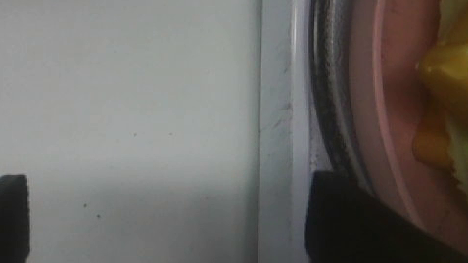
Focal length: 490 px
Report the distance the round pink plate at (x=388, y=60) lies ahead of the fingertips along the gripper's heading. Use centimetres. 9.1 centimetres
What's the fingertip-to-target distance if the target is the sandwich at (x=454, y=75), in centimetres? 10.6 centimetres
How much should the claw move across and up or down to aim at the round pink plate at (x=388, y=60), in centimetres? right 9.3 centimetres, up 0.8 centimetres
